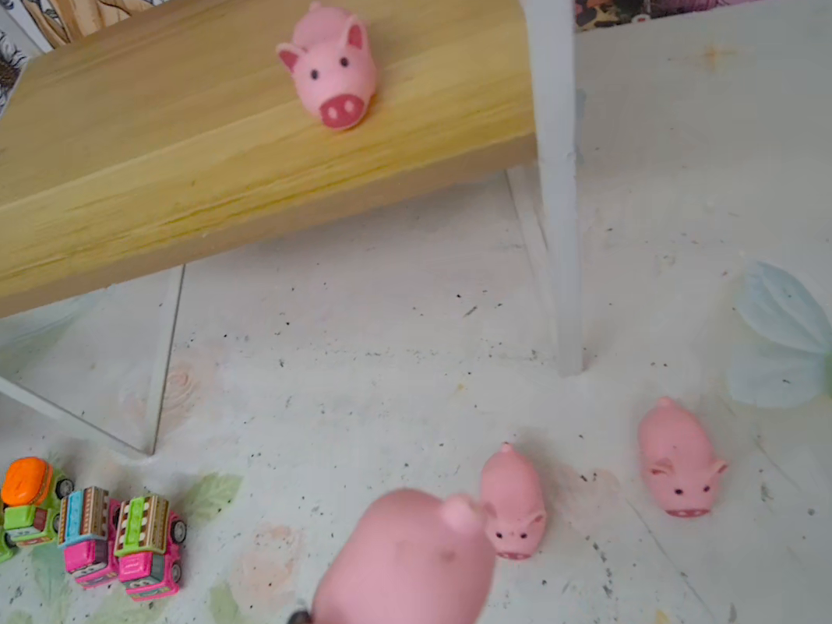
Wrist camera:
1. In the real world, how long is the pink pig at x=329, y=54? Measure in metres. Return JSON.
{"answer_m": 0.044}
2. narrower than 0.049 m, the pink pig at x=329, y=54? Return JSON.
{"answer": true}
